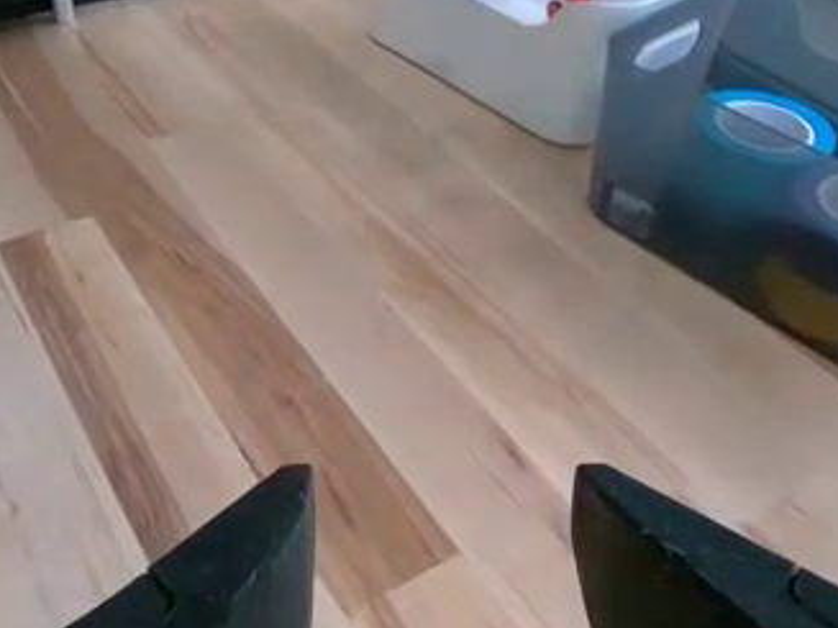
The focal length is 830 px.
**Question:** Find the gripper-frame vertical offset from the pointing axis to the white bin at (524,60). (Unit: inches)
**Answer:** up: 1.9 in

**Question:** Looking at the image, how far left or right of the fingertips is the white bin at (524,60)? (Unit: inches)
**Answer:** right: 2.5 in

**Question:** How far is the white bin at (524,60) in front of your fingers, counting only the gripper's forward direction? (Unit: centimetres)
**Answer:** roughly 36.6 cm

